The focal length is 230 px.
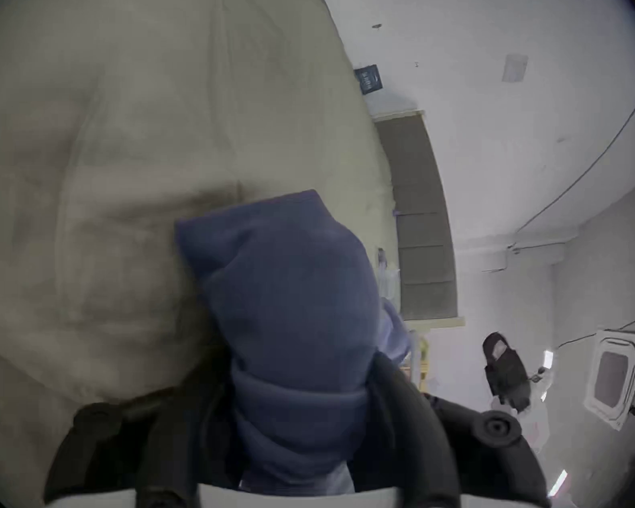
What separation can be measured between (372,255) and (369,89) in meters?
1.068

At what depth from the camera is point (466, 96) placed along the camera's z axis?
0.969 meters

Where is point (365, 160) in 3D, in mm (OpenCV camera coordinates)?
(117, -225, 511)

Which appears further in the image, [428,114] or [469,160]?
[469,160]

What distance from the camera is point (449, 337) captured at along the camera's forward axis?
139.59 inches

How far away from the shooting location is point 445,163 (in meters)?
1.689

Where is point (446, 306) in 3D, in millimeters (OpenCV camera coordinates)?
(578, 237, 905)

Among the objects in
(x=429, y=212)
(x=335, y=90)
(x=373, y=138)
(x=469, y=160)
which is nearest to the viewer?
(x=335, y=90)

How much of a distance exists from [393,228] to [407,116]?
76.7cm

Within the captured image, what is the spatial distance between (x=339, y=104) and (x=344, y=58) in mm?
472

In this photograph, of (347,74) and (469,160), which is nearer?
(347,74)

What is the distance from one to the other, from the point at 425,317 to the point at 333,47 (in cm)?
103.4

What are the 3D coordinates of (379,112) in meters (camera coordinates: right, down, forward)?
(0.401, -0.870, 1.202)

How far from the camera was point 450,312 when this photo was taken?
89.9cm

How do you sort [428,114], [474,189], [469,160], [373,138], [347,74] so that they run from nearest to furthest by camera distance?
[347,74]
[373,138]
[428,114]
[469,160]
[474,189]

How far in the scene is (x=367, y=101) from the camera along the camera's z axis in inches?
43.98

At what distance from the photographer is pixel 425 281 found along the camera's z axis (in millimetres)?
940

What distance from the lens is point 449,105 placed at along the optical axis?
1.073 metres

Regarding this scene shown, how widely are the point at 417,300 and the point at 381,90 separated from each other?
1.124m

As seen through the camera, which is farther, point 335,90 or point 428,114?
point 428,114

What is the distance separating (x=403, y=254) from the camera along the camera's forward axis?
3.230 feet

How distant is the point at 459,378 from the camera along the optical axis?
3289mm

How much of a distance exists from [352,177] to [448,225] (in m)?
0.815
